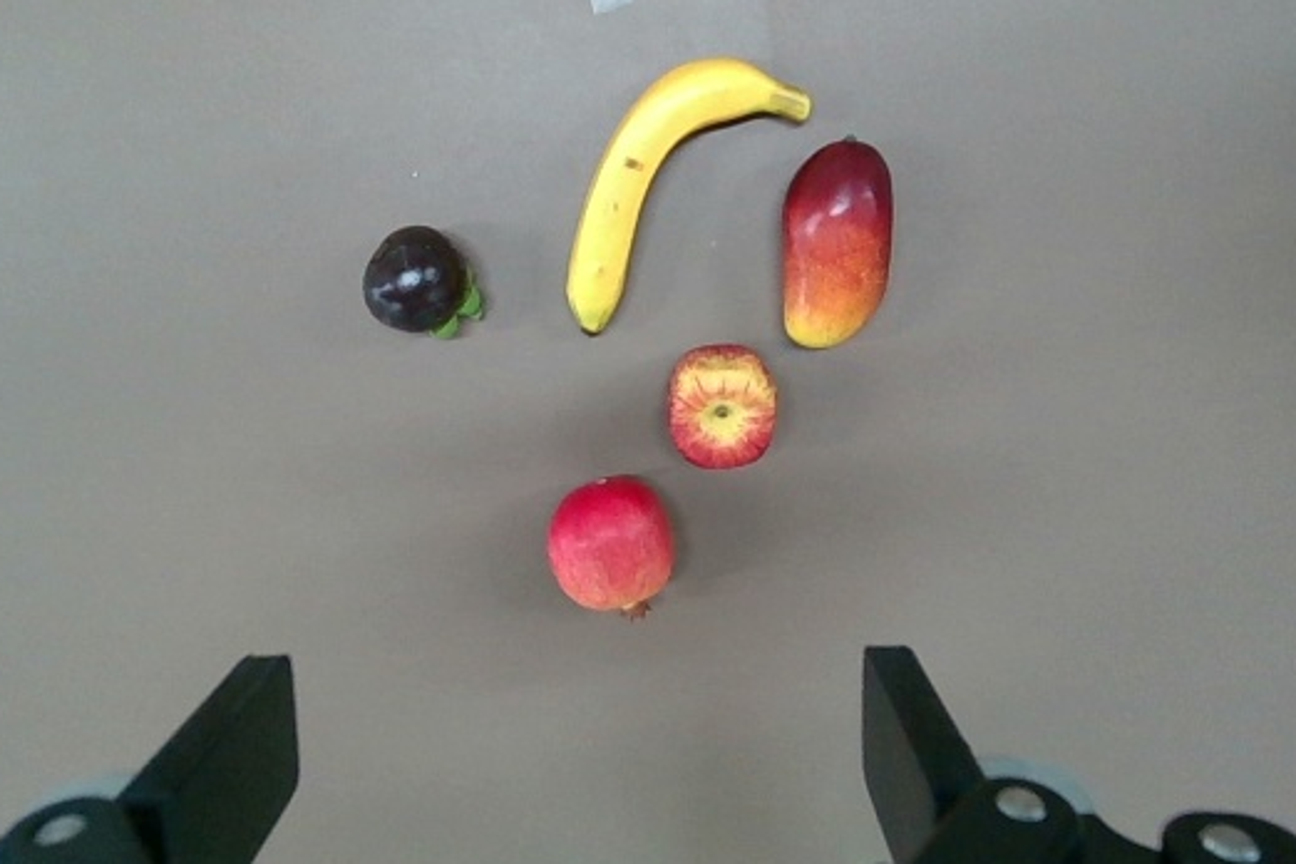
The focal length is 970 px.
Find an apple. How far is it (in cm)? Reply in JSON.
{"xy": [721, 408], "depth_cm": 55.4}
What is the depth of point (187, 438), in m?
0.62
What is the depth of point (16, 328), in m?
0.61
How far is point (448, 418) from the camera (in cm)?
61.3
